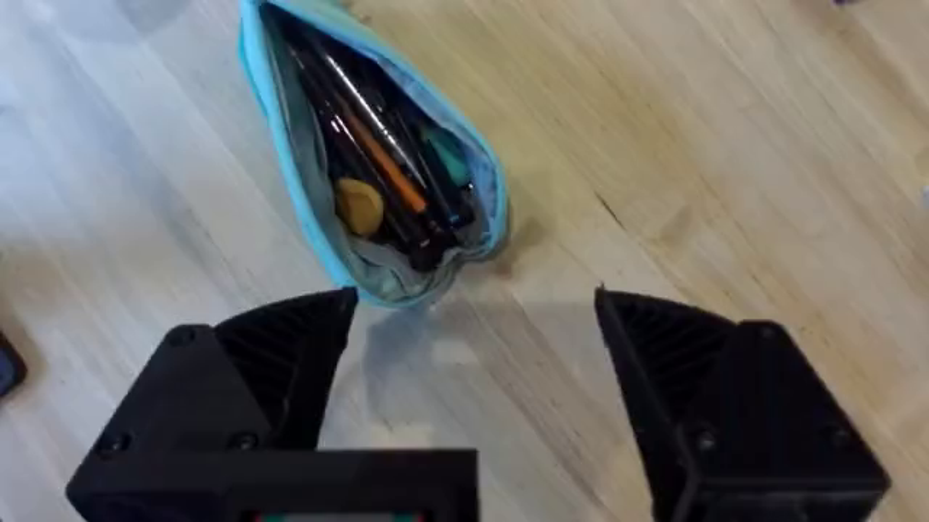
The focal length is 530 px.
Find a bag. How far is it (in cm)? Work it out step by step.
Location: (312, 234)
Endpoints: (287, 180), (431, 86)
Apparent span = sqrt((431 - 287)^2 + (180 - 86)^2) = 172 px
Actual span ≈ 9.0 cm
Depth = focal length * actual span / apparent span = 530 * 9.0 / 172 = 27.7 cm
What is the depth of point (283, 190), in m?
0.37
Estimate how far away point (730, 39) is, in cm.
38.0
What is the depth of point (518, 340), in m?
0.36
